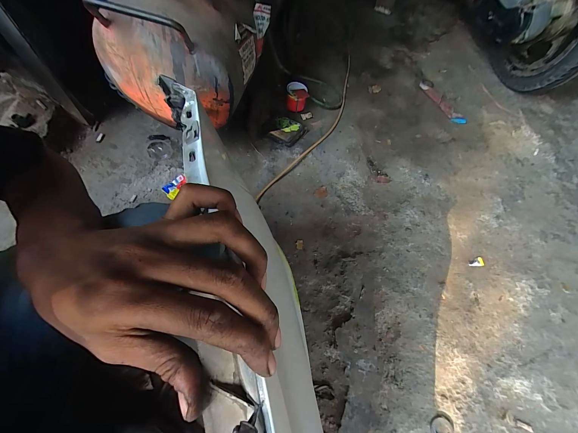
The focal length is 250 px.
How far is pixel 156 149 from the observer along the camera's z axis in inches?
29.98

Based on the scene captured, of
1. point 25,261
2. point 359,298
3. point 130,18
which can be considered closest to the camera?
point 25,261

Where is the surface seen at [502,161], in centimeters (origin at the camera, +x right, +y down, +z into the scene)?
(76.0, -19.6, 89.3)

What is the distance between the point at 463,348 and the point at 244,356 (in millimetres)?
682

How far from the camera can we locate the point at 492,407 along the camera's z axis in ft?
1.79

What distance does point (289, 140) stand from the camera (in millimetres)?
835

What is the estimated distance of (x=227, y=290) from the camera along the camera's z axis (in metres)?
0.13

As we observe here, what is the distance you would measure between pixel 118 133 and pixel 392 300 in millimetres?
940

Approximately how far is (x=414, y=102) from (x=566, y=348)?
2.926 ft

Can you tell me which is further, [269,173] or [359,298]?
[269,173]

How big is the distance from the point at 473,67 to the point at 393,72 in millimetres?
367

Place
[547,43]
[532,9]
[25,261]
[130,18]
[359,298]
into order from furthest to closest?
[547,43], [532,9], [359,298], [130,18], [25,261]

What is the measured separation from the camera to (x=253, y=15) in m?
0.59

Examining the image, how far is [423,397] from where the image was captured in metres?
0.55

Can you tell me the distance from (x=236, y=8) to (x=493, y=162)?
94.4 centimetres

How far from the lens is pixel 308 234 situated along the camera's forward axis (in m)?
0.72

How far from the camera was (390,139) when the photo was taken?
920mm

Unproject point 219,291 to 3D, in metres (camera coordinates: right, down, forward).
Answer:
(-0.036, 0.039, 0.132)

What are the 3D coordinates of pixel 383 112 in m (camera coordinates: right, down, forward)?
(0.362, -0.399, 0.962)

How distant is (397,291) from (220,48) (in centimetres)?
68.5

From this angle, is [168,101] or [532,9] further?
[532,9]

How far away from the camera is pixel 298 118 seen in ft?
3.03

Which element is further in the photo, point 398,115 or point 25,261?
point 398,115
